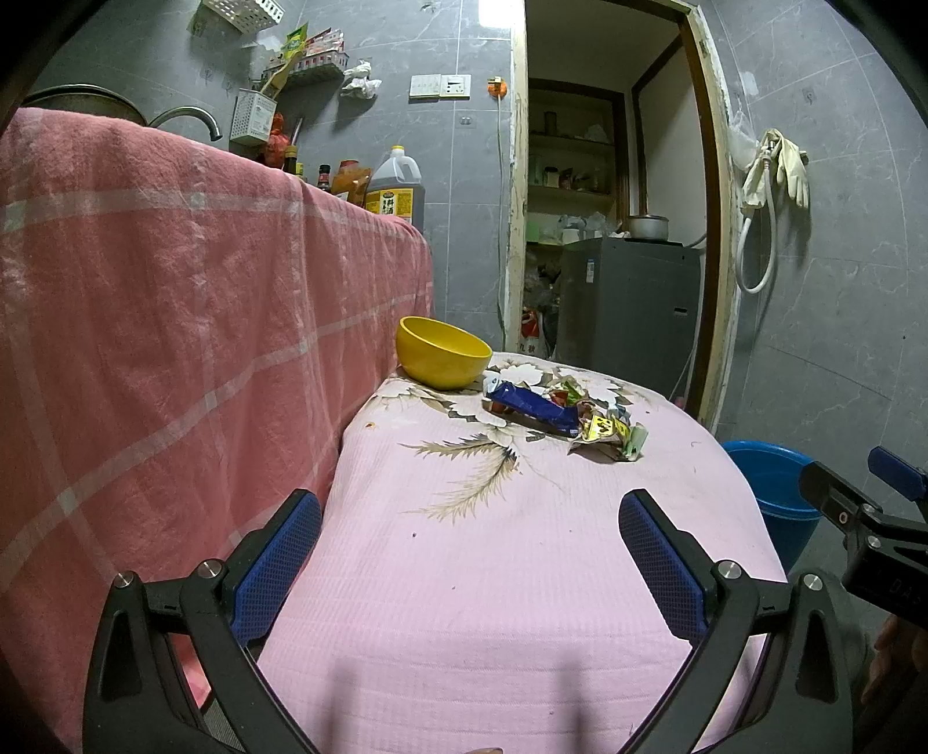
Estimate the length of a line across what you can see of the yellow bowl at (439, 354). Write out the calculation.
True span ≈ 12.2 cm
Edges: (395, 338), (481, 372)
Apparent span = √((481 − 395)² + (372 − 338)²) = 92 px
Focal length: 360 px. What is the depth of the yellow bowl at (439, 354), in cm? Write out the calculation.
Distance = focal length × true span ÷ apparent span = 360 × 12.2 ÷ 92 = 47.7 cm
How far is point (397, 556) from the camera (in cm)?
20.5
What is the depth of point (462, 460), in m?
0.32
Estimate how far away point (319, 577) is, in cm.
18.1
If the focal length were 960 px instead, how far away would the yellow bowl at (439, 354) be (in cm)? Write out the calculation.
Distance = focal length × true span ÷ apparent span = 960 × 12.2 ÷ 92 = 127.3 cm
